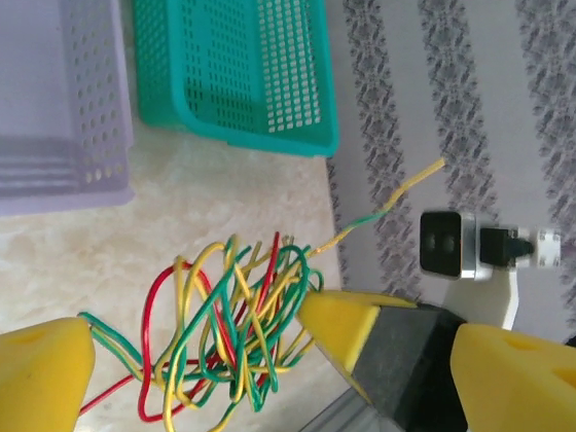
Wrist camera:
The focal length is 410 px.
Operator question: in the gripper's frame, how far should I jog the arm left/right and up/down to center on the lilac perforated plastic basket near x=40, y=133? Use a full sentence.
The alignment correction needed for the lilac perforated plastic basket near x=40, y=133 in the gripper's frame is 197 mm to the left and 31 mm down.
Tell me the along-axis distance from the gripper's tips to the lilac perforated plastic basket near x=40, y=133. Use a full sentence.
The along-axis distance from the fingertips to the lilac perforated plastic basket near x=40, y=133 works out to 257 mm.
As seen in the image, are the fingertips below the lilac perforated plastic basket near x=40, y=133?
Yes.
